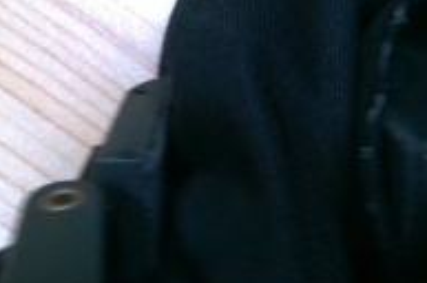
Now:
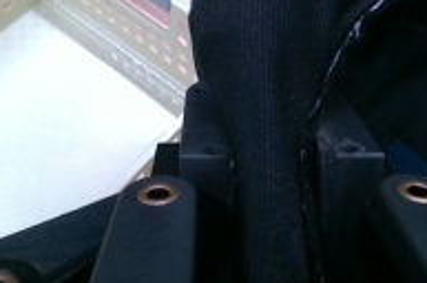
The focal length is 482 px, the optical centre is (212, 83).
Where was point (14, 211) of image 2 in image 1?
out of view
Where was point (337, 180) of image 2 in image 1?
on the gripper
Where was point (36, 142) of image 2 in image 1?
out of view
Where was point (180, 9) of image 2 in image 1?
out of view
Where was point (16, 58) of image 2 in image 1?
out of view
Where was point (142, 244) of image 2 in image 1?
on the gripper
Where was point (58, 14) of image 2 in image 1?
out of view
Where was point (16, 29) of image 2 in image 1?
out of view
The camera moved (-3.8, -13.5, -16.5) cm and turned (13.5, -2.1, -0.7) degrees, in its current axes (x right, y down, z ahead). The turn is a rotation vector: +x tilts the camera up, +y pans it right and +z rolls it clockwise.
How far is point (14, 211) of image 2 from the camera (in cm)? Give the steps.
Same point in image 1: out of view, so can't triangulate
Depth by eye: about 32.2 cm
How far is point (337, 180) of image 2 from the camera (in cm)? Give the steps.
Same point in image 1: it moves with the camera, so can't triangulate
Depth by eye: about 7.6 cm
